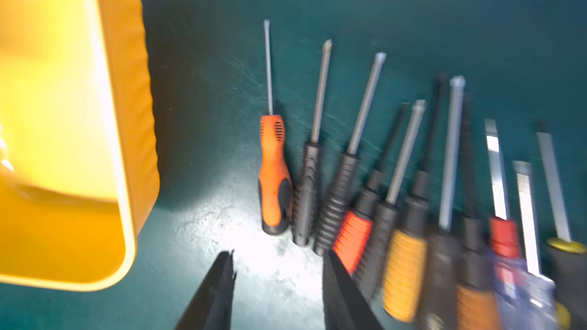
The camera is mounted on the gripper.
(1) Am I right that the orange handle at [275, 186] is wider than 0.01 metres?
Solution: Yes
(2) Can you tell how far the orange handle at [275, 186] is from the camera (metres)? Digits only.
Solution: 0.206
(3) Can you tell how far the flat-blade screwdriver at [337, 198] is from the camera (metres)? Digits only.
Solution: 0.200
